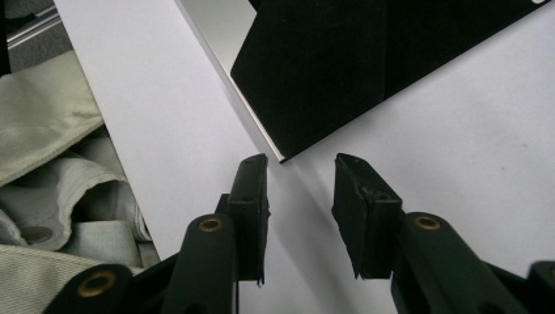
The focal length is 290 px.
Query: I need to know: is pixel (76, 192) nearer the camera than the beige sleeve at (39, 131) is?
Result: yes
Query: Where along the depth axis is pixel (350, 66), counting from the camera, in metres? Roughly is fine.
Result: 0.13 m
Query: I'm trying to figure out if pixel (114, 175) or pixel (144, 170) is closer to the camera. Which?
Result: pixel (144, 170)
